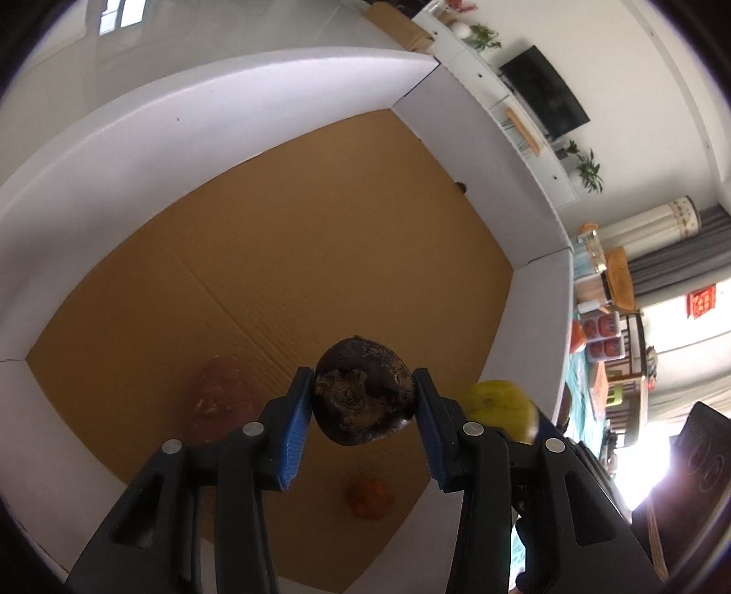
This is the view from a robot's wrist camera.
### So the gripper opens to 2cm. Is the dark brown round fruit @ (x=362, y=395) too wide for it? (yes/no)
Yes

### The reddish-brown sweet potato @ (x=219, y=397) needs to end up where the small orange fruit @ (x=370, y=498) is; how far left/right, up/down and forward/back should it go by the camera's axes?
7.2cm to the right, 8.1cm down, 3.4cm forward

### Please state whether the small orange fruit @ (x=370, y=498) is down or up from the dark brown round fruit @ (x=362, y=395) in the image frame.
Down

### Tell me whether the small orange fruit @ (x=370, y=498) has to head closer to the camera or farther from the camera to reach the dark brown round fruit @ (x=362, y=395).
Closer

### When the dark brown round fruit @ (x=362, y=395) is moved to the reddish-brown sweet potato, does it go right or left in the photo?
Left

